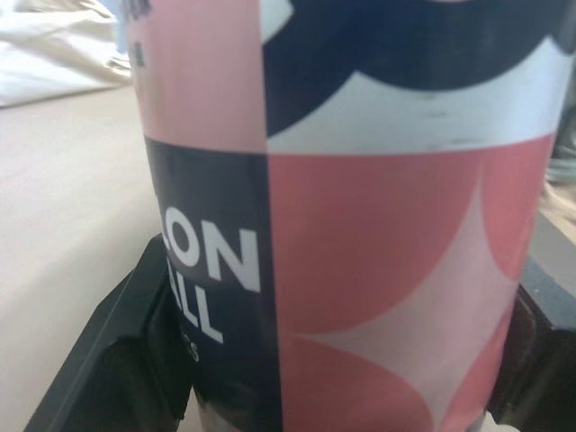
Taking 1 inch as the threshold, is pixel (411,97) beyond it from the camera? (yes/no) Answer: yes
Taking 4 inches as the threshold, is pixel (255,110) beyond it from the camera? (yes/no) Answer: no
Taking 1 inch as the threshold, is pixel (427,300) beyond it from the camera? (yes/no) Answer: yes
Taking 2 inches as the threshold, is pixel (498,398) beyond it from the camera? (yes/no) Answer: yes
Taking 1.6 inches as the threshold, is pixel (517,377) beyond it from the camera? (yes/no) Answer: yes
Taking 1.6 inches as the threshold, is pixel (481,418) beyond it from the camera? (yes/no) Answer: yes
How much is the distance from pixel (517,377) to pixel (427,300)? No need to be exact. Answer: 1 inch
